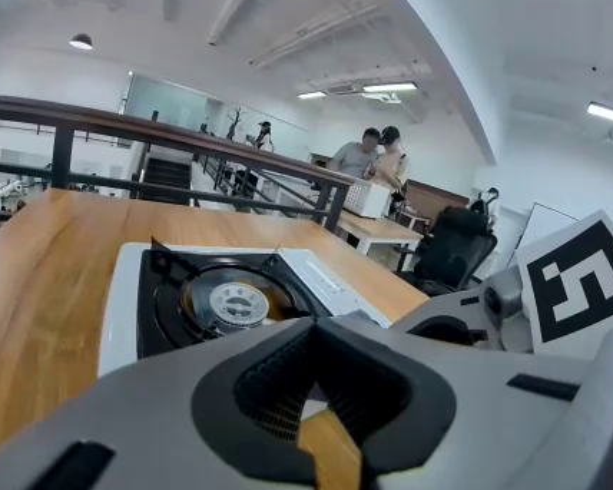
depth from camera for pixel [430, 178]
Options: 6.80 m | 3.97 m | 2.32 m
3.97 m
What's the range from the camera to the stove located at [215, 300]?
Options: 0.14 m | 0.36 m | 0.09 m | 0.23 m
0.23 m
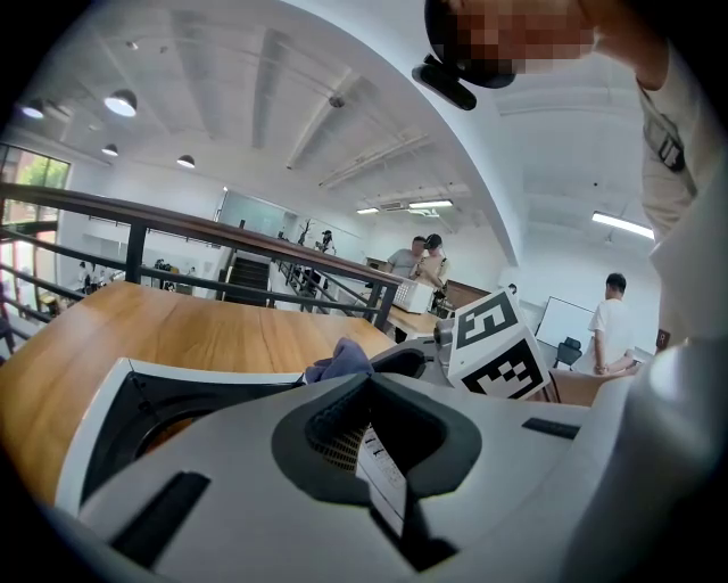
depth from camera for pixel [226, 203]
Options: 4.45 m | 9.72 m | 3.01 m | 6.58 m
4.45 m
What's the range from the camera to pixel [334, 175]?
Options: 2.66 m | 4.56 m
4.56 m
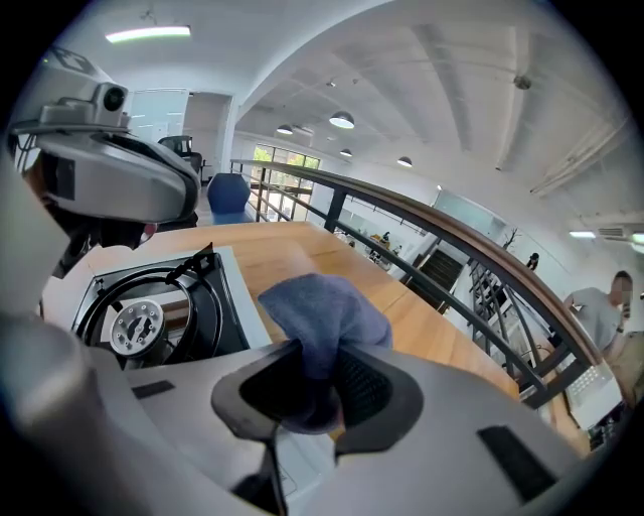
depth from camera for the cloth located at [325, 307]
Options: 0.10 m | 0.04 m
0.10 m
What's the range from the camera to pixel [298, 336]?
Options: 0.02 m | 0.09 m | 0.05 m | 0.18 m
0.09 m
